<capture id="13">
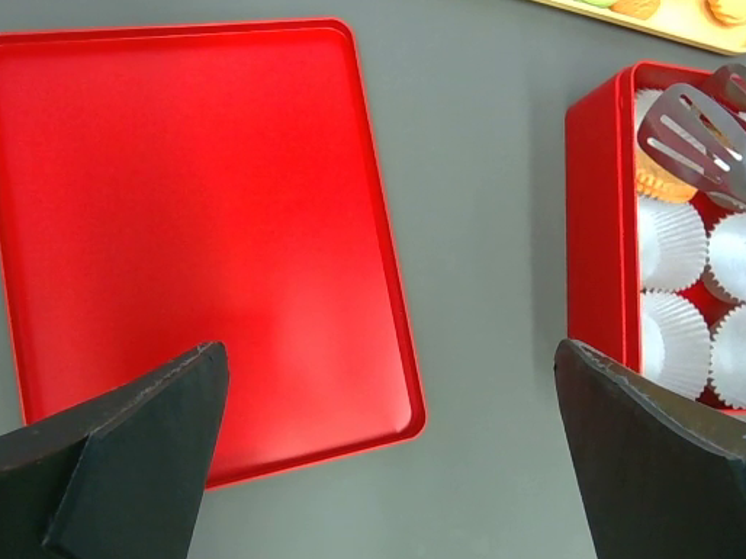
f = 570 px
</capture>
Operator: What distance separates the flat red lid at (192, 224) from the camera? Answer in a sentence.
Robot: That's 30.6cm.
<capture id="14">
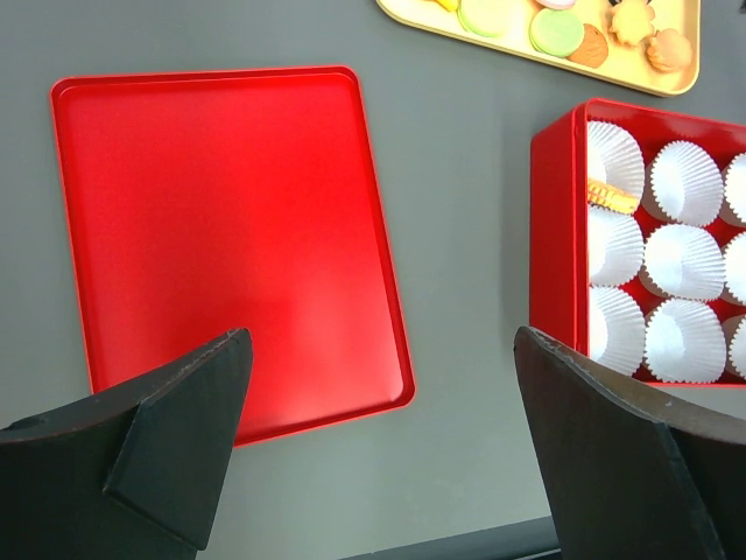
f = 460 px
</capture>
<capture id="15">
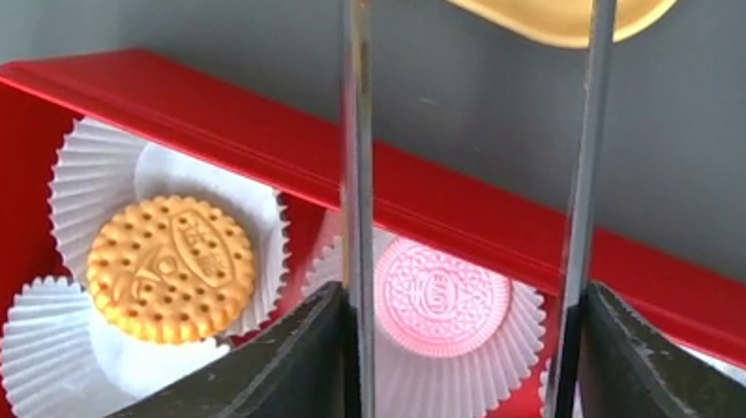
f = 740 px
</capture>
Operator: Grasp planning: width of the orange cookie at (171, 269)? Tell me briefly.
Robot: About 4.8cm.
